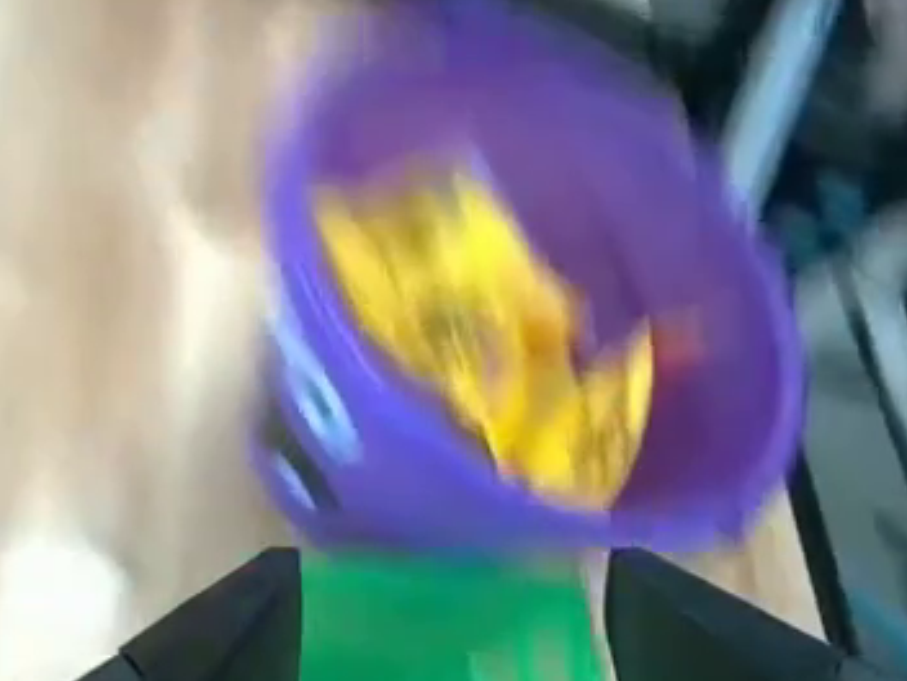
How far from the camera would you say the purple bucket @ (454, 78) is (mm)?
~255mm.
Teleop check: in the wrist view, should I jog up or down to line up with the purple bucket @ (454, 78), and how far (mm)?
74mm up.
